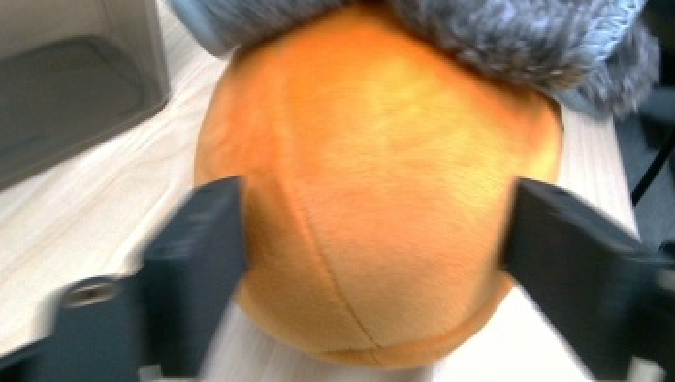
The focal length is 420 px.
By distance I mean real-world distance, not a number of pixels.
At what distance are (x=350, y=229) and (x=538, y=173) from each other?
4.7 cm

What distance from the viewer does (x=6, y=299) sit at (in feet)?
0.57

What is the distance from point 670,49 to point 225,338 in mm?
290

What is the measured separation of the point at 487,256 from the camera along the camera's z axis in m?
0.09

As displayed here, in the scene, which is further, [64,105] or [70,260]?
[64,105]

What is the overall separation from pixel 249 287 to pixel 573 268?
0.220ft

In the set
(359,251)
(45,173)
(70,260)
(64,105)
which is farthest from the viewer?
(64,105)

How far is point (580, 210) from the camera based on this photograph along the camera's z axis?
7.9 cm

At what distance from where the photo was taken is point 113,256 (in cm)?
18.7

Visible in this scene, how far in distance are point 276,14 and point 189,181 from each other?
0.441ft

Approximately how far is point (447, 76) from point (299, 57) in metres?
0.04

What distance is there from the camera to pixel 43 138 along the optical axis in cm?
23.0

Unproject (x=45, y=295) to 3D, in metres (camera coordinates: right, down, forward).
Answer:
(-0.120, 0.043, 0.174)

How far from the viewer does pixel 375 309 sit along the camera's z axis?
0.09 m

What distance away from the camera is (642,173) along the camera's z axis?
1178mm

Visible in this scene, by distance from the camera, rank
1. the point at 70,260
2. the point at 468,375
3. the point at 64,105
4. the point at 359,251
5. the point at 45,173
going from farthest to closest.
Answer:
1. the point at 64,105
2. the point at 45,173
3. the point at 70,260
4. the point at 468,375
5. the point at 359,251

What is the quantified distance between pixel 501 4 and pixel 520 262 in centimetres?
5.9

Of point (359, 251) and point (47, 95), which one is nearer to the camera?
point (359, 251)

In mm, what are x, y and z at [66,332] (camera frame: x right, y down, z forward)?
(-34, 18, 54)

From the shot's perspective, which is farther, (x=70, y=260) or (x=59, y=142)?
(x=59, y=142)

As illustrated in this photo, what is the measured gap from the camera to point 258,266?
9.3 cm

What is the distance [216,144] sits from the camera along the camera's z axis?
9.9cm

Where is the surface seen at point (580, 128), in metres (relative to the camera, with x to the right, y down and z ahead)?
(0.150, -0.038, 0.256)
